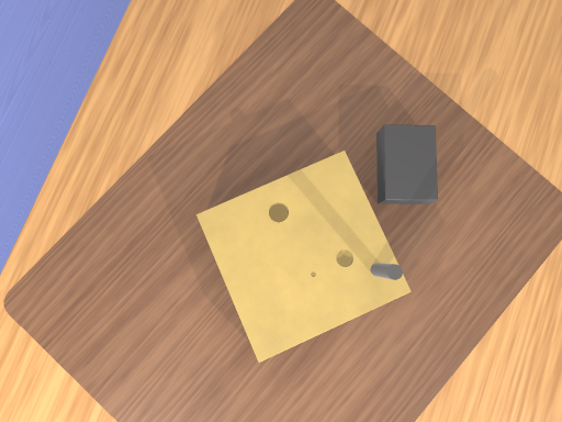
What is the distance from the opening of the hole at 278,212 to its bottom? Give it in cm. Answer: 1.0
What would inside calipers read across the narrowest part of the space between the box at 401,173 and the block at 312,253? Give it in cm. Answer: 1.7
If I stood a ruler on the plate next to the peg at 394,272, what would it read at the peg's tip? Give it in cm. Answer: 5.1
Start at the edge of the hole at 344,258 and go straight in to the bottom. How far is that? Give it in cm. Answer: 0.5
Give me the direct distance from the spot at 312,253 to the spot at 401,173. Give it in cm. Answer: 11.5
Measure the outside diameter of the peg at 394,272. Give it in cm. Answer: 1.2
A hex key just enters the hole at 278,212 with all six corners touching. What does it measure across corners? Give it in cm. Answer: 1.8
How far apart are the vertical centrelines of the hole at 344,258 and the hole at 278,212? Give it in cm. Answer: 7.3
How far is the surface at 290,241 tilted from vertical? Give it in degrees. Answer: 90
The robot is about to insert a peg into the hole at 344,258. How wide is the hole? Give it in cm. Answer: 1.6
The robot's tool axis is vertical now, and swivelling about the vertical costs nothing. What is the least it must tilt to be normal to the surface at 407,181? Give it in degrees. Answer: 0
